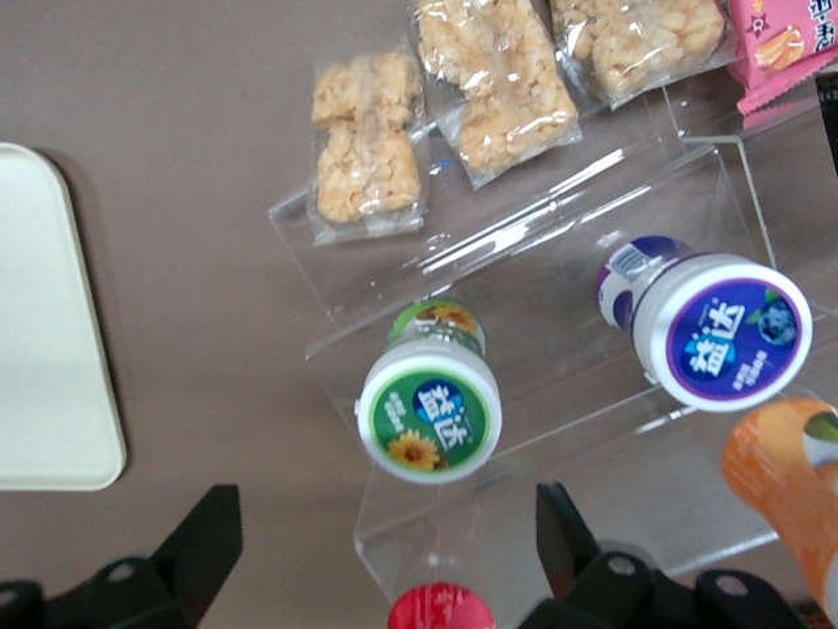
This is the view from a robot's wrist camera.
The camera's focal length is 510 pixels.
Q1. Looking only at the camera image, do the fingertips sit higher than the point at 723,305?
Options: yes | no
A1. no

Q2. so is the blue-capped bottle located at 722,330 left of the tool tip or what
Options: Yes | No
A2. No

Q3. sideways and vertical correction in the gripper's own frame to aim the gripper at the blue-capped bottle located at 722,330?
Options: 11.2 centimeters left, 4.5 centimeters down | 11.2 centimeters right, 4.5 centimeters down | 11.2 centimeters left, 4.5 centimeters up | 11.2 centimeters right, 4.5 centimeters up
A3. 11.2 centimeters right, 4.5 centimeters up

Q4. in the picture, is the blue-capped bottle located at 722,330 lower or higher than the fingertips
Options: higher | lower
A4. higher

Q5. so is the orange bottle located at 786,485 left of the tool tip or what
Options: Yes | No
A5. No

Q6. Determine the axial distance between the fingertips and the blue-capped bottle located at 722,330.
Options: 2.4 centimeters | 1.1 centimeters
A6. 2.4 centimeters

